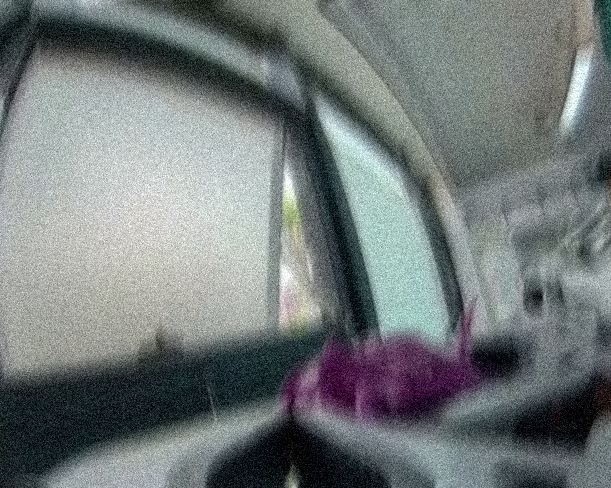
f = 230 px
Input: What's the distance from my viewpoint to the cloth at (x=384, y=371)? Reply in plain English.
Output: The estimated depth of the cloth at (x=384, y=371) from the camera is 8.8 cm.
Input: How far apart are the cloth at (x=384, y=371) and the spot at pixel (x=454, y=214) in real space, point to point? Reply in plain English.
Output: The real-world distance between the cloth at (x=384, y=371) and the spot at pixel (x=454, y=214) is approximately 320.3 cm.
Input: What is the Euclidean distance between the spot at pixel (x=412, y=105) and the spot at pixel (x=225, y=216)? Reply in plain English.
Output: The direct distance between the spot at pixel (x=412, y=105) and the spot at pixel (x=225, y=216) works out to 196.9 cm.
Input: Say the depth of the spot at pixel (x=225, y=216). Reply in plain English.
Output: The photo places the spot at pixel (x=225, y=216) at a depth of 60.2 cm.
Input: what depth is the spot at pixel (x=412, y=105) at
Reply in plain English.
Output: The camera sees the spot at pixel (x=412, y=105) at a depth of 177.7 cm.
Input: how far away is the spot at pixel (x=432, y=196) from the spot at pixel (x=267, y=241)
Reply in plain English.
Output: The distance separating the spot at pixel (x=267, y=241) and the spot at pixel (x=432, y=196) is roughly 288.9 cm.
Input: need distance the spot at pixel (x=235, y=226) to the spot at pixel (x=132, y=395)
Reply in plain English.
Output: The distance separating the spot at pixel (x=235, y=226) and the spot at pixel (x=132, y=395) is roughly 48.4 cm.
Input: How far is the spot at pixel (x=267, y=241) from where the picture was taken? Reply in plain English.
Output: The range from the camera to the spot at pixel (x=267, y=241) is 68.3 cm.
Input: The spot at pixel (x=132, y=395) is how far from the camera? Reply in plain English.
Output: The depth at the spot at pixel (x=132, y=395) is 19.3 cm.
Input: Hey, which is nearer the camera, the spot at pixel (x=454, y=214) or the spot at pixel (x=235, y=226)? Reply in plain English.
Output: When the spot at pixel (x=454, y=214) and the spot at pixel (x=235, y=226) are compared by distance to the camera, the closer is the spot at pixel (x=235, y=226).
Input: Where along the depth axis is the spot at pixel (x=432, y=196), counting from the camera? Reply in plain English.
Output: The distance between the lens and the spot at pixel (x=432, y=196) is 286.7 cm.
